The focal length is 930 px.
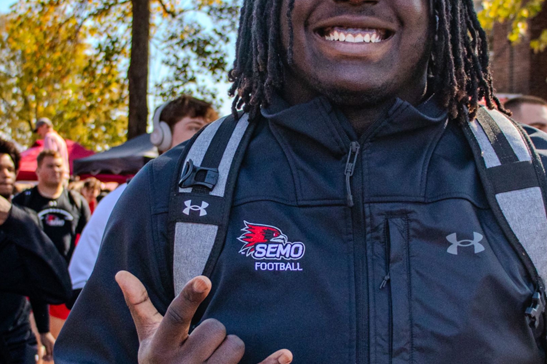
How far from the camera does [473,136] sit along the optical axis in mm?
1690

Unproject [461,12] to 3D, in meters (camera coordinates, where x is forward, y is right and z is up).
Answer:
(1.93, 0.39, 0.35)

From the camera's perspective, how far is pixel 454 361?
4.86ft

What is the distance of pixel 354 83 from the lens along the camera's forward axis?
170 centimetres

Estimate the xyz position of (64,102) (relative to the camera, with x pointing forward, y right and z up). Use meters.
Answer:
(19.82, -4.34, 1.66)

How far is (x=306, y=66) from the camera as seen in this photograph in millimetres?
1760

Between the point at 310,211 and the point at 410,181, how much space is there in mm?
179

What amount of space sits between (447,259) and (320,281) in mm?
215

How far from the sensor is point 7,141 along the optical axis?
20.1ft

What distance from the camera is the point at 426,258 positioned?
1.53 meters

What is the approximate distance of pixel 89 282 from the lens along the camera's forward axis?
1660mm

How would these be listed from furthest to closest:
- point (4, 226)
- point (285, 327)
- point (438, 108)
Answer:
point (4, 226)
point (438, 108)
point (285, 327)

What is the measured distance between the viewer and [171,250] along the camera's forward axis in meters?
1.63

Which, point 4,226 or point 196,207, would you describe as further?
point 4,226

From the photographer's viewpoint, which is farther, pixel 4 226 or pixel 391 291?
pixel 4 226

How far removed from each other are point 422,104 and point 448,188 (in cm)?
23

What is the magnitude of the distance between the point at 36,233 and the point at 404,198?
2808 mm

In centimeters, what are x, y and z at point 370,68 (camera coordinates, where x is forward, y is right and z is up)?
(171, 18, 21)

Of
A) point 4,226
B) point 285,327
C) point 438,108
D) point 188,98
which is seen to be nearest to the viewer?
point 285,327

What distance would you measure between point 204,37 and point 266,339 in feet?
56.6

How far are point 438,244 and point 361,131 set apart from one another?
29cm

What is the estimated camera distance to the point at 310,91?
71.4 inches
